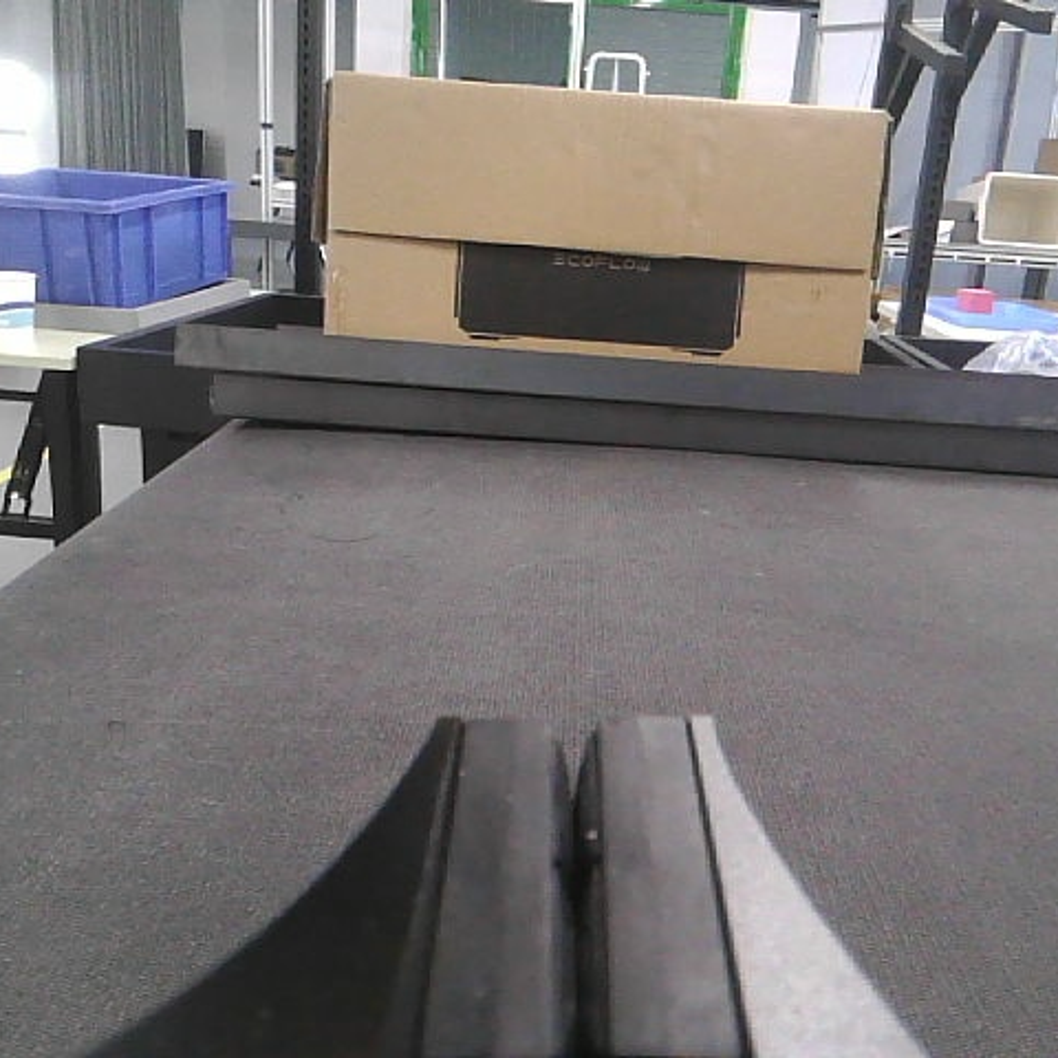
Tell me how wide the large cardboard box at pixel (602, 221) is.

8.1in

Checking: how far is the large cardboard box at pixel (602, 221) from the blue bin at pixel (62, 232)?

32.8in

